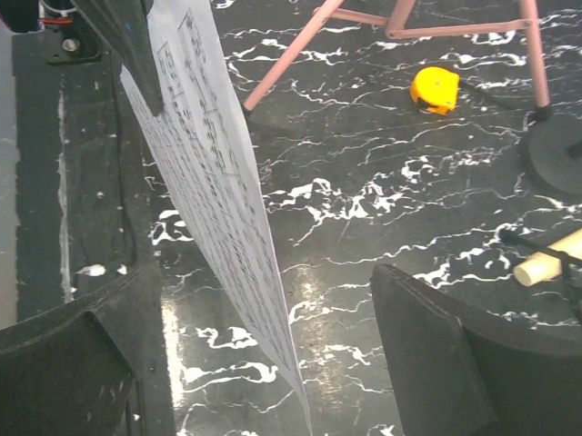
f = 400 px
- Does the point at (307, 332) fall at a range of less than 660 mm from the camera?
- Yes.
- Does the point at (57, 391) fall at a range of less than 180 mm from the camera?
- Yes.
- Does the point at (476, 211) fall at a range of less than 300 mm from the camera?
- No.
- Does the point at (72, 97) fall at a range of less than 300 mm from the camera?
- No.
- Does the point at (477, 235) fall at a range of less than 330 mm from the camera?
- No.
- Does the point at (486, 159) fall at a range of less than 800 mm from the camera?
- Yes.
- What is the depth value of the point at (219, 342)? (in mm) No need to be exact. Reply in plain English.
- I'd estimate 414 mm.
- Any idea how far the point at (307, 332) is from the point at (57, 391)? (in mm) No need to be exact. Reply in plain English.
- Around 366 mm.
